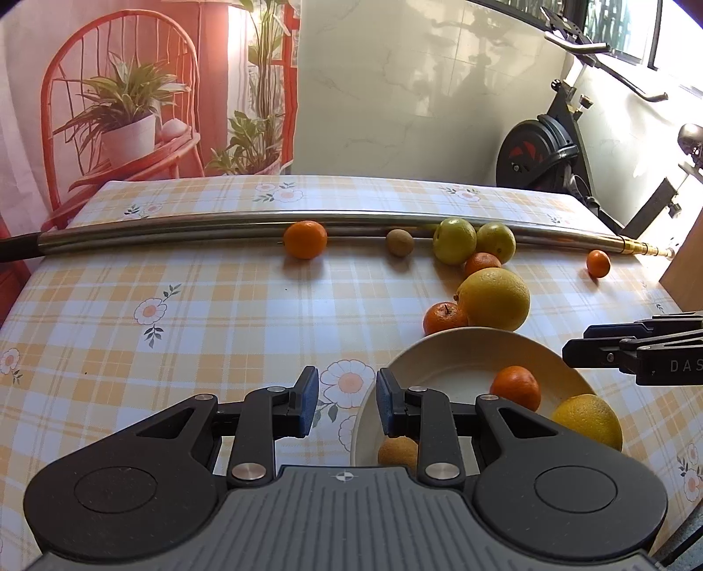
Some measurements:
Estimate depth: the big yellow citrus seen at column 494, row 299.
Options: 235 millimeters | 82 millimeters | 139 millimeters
235 millimeters

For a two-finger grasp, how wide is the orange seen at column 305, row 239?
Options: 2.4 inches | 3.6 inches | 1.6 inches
1.6 inches

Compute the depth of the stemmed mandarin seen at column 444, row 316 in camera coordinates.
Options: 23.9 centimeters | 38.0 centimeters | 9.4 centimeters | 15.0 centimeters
23.9 centimeters

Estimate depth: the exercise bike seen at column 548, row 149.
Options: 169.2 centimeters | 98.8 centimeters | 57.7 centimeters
98.8 centimeters

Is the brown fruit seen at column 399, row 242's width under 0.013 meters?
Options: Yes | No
No

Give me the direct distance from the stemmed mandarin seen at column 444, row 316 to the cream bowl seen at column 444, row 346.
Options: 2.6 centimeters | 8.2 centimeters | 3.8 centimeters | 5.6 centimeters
2.6 centimeters

